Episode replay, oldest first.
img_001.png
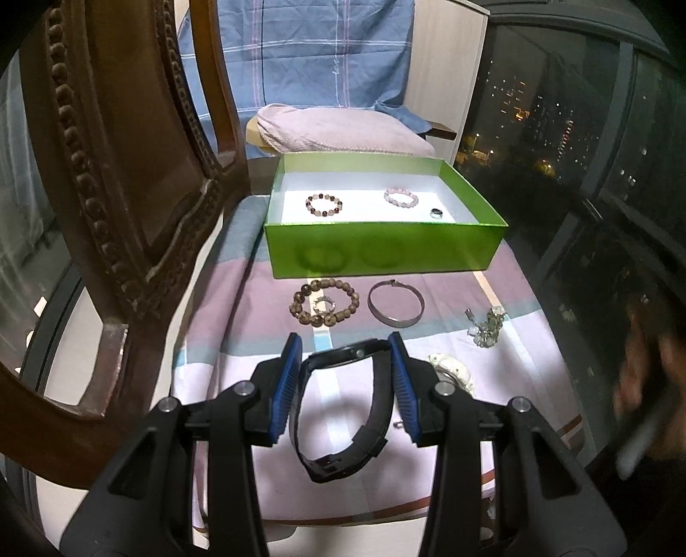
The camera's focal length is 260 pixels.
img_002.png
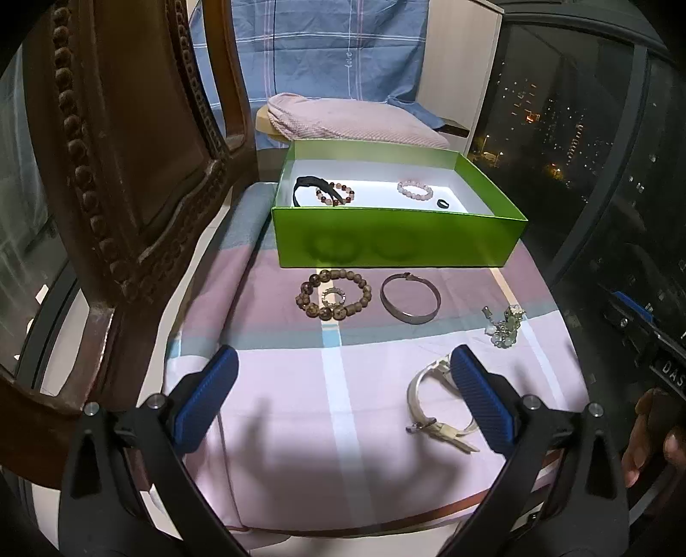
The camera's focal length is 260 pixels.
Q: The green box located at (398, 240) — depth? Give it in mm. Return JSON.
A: {"value_mm": 250}
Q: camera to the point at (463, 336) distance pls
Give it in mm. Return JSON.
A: {"value_mm": 221}
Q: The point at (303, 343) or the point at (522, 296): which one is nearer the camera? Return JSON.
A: {"value": "point at (303, 343)"}
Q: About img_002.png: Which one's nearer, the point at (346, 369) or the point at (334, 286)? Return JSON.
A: {"value": "point at (346, 369)"}
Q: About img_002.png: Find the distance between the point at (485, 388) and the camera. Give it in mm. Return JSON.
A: {"value_mm": 76}
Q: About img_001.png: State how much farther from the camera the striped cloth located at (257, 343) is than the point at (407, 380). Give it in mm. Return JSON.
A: {"value_mm": 144}
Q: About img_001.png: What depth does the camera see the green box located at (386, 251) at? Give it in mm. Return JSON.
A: {"value_mm": 272}
